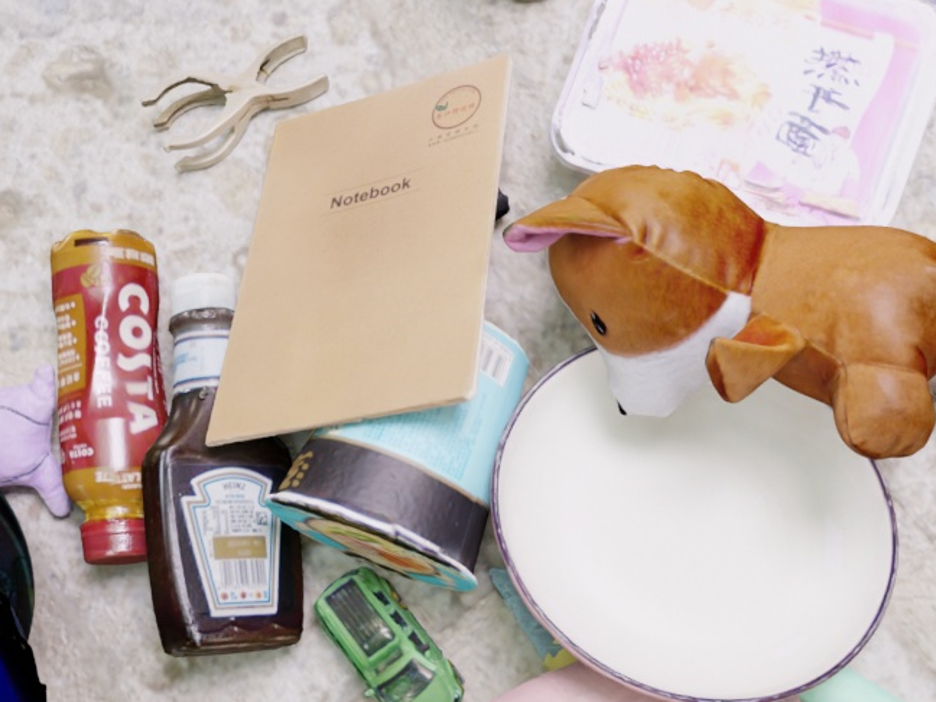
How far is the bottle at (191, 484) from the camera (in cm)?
68.2
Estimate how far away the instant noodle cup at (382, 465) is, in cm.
65.6
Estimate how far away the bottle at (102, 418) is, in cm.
70.6
